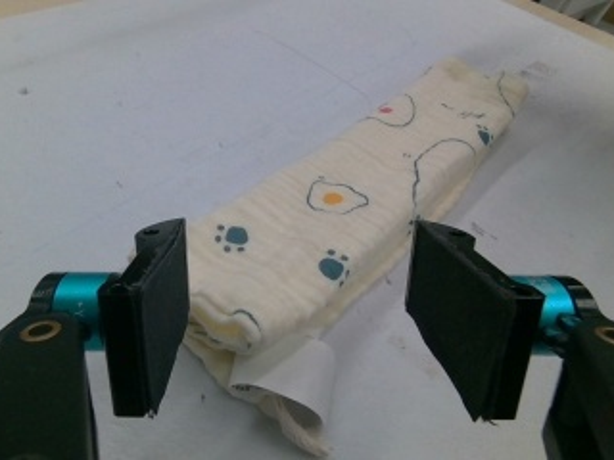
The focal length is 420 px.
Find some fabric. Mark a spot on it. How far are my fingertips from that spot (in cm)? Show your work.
Where the fingertips would meet: at (294, 257), depth ≈ 11.4 cm
Fabric: at (294, 248), depth ≈ 17.7 cm
Ahead = object depth - fingertip depth = 17.7 - 11.4 = 6.3 cm
Right of the fingertips ≈ 0.5 cm
Down from the fingertips ≈ 0.0 cm
Straight-line distance = sqrt(ahead^2 + right^2 + down^2) = sqrt(6.3^2 + 0.5^2 + 0.0^2) = 6.3 cm
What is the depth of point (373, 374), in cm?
17.5
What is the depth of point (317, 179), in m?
0.215
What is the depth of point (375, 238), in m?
0.188
